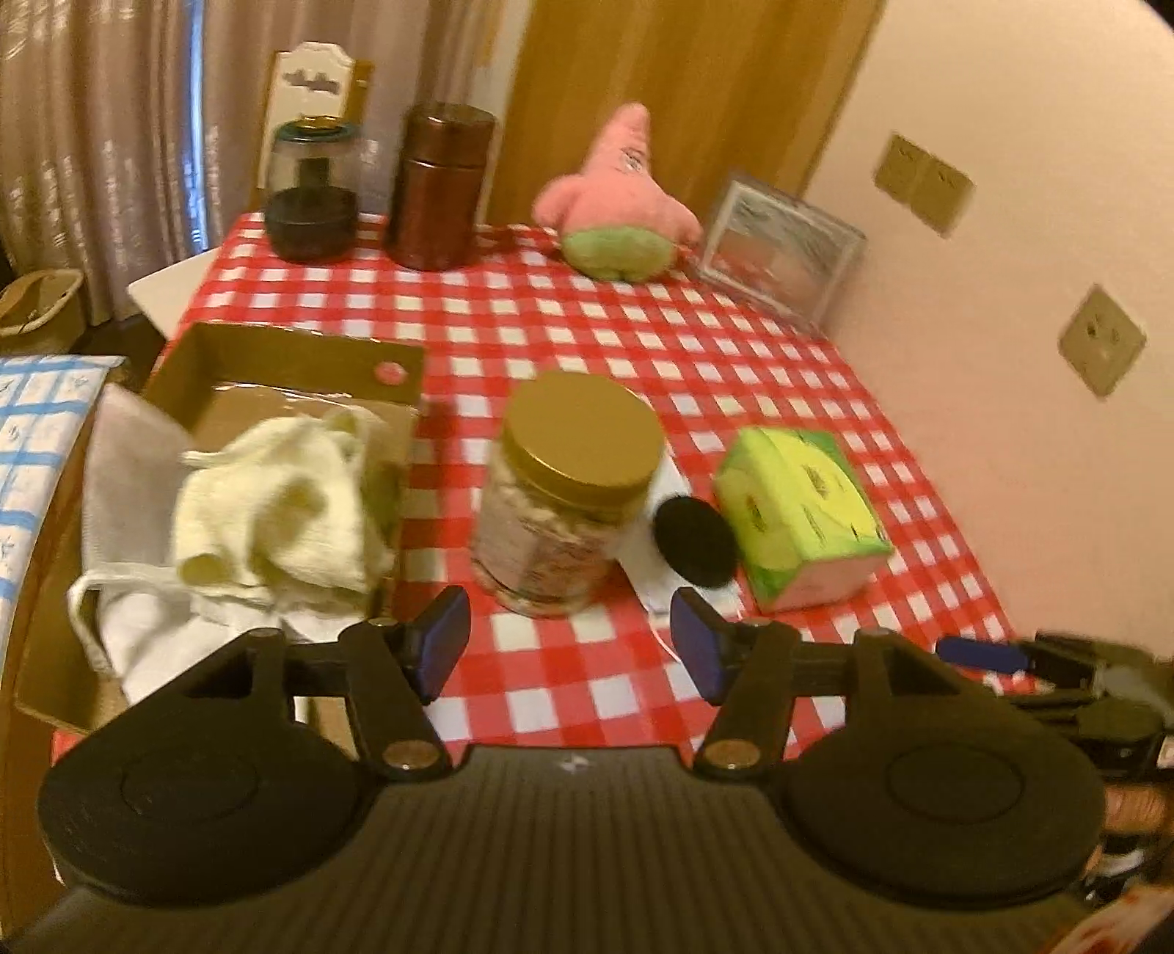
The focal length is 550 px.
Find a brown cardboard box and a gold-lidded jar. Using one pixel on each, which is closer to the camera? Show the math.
Brown cardboard box: at (226, 379), depth: about 40.9 cm
Gold-lidded jar: at (577, 455), depth: about 28.1 cm
Compare the depths: 28.1 < 40.9
Closer to the camera: gold-lidded jar
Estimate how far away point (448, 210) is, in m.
0.573
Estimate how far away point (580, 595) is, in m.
0.350
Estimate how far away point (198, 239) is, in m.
1.314
